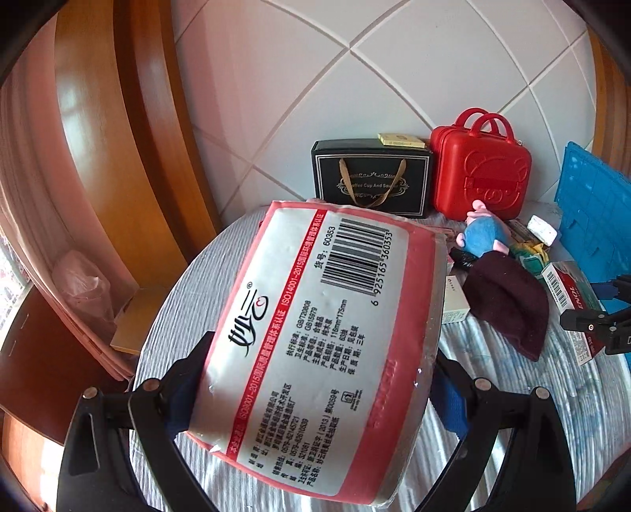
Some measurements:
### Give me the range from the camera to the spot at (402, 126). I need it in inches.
21.0 inches.

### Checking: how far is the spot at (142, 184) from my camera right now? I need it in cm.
48.4 centimeters.

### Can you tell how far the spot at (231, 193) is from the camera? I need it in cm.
65.7 centimeters.

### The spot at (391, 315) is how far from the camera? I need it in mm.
79 millimeters.

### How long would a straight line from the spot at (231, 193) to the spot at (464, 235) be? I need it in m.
0.612 meters.

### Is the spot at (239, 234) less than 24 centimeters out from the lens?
No.

